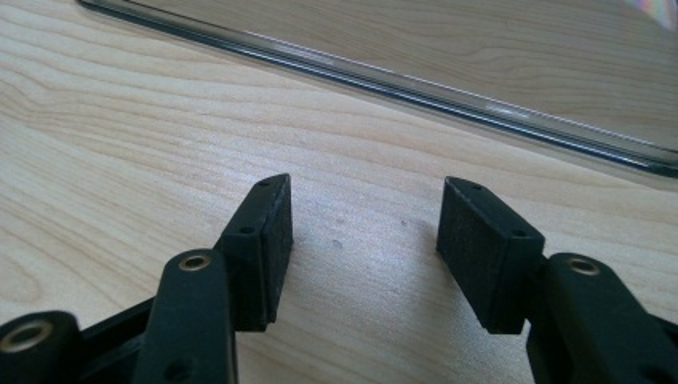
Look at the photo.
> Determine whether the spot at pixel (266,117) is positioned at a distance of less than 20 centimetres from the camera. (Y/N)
Y
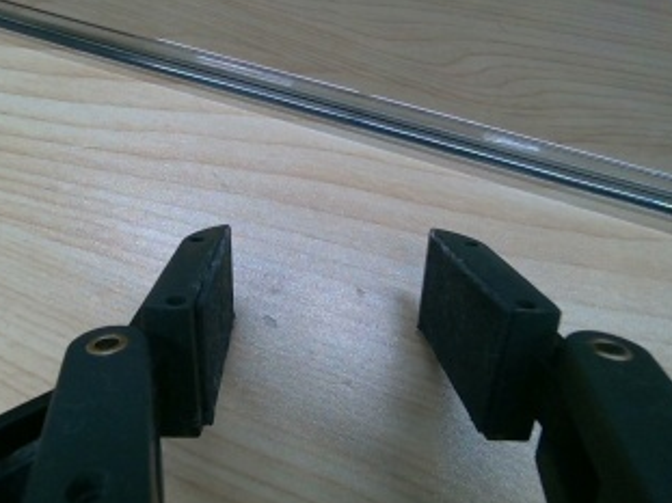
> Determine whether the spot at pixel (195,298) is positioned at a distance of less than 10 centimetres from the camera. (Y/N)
Y
